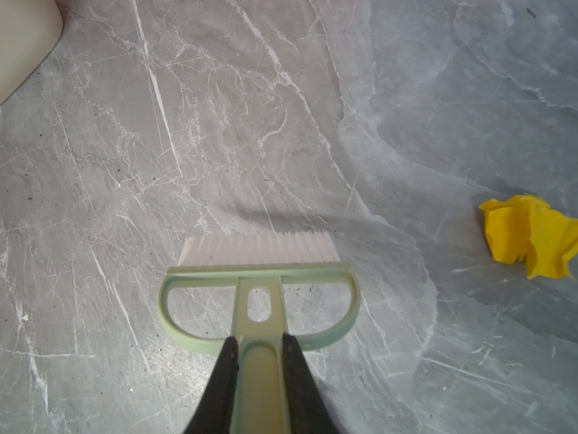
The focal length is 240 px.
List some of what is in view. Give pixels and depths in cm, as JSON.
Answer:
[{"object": "green brush", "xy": [260, 270], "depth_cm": 12.2}]

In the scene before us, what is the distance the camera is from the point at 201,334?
7.92 inches

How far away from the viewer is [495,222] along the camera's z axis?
0.619 feet

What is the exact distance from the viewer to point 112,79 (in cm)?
25.6

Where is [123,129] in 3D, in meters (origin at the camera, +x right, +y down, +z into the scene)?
(-0.181, -0.090, 0.243)

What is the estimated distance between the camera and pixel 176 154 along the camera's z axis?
9.12 inches

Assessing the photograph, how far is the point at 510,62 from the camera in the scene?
221mm

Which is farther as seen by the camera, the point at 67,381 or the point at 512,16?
the point at 512,16

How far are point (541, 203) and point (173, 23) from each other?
1.222ft

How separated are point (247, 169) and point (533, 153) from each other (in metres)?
0.223

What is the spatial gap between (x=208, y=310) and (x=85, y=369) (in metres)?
0.127

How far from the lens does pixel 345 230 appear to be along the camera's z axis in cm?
20.7

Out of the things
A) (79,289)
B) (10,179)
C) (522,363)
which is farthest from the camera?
(10,179)

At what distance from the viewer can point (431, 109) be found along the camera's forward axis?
220 mm

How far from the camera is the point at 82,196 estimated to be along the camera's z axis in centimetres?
23.3

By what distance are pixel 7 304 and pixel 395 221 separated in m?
0.381

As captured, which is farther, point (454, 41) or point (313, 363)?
point (454, 41)

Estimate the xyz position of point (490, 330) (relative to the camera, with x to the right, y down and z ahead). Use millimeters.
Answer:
(137, 73, 189)
